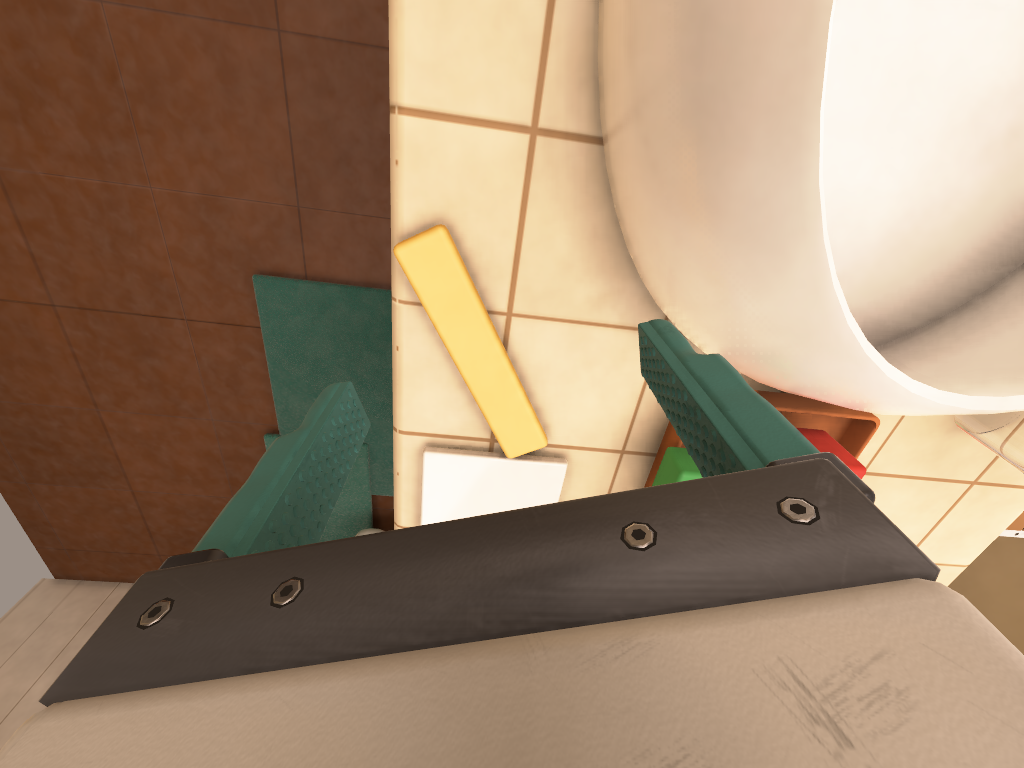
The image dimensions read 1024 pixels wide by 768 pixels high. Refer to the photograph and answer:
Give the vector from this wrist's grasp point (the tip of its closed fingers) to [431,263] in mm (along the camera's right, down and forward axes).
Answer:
(-49, -78, 135)

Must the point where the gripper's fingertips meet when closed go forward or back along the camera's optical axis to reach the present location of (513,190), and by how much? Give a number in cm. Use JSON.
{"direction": "forward", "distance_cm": 12.6}

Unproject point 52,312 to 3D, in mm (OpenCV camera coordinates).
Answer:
(-1328, -207, 1234)

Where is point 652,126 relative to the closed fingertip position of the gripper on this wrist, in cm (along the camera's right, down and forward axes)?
(7.2, -11.9, 4.9)

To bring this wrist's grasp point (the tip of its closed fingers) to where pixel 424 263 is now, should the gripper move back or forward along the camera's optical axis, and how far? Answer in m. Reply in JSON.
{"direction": "forward", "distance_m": 0.135}

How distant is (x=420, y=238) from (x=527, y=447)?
0.189m

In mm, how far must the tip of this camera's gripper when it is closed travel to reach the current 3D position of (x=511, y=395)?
189

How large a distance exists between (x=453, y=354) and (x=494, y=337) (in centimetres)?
3.4

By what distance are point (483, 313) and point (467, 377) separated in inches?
2.12

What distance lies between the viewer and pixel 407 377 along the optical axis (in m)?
0.347

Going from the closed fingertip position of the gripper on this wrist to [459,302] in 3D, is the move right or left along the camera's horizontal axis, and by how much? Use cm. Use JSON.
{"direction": "left", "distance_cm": 3.2}

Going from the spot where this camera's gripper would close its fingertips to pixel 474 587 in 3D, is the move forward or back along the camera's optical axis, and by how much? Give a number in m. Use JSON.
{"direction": "back", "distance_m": 0.097}

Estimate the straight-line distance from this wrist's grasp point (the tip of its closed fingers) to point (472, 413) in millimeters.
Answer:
217

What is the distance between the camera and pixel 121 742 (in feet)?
0.156

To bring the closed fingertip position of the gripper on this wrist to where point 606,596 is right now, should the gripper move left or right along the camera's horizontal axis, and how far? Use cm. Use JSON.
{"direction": "right", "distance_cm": 1.7}

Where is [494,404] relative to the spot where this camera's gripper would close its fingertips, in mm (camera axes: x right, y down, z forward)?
(-9, 19, 193)

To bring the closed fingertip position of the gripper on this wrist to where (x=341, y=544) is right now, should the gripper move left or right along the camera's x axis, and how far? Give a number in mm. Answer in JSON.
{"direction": "left", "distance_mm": 21}

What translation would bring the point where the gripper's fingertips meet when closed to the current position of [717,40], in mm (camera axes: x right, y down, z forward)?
(80, -121, 1)

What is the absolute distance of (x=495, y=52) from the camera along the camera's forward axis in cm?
24.3

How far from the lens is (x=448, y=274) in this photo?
292 mm
